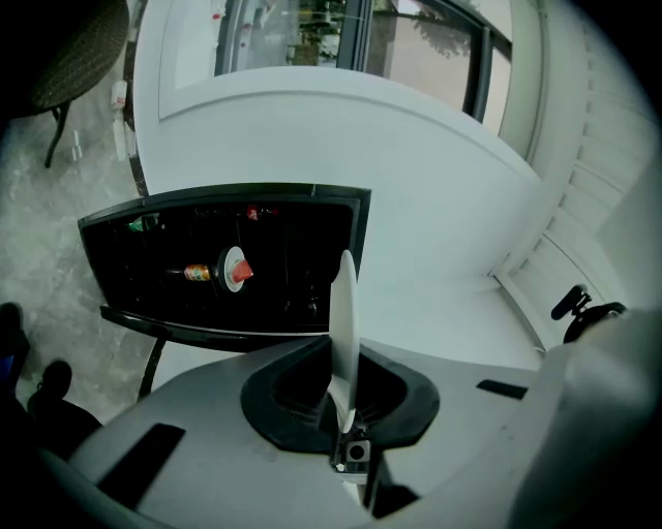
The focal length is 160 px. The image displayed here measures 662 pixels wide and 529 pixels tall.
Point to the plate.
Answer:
(342, 309)

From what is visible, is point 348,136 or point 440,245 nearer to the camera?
point 348,136

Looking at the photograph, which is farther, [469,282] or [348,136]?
[469,282]

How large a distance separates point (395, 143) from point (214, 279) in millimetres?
856

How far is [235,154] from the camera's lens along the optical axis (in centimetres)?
44.6

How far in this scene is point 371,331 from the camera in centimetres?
81.0

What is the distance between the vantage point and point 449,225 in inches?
29.98

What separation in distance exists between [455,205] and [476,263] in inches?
27.74

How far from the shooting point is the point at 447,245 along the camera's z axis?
852mm

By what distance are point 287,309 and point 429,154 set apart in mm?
814

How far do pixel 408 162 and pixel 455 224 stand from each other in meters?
0.495

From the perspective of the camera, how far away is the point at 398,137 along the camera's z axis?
1.583ft

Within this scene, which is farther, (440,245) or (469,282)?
(469,282)

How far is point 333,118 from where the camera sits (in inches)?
17.12

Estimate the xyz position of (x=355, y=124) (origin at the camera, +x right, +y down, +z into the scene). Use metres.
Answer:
(0.077, -0.495, 0.452)

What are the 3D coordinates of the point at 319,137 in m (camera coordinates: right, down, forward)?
(-0.053, -0.443, 0.470)

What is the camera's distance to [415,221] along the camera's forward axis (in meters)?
0.725

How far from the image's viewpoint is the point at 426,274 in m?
0.992
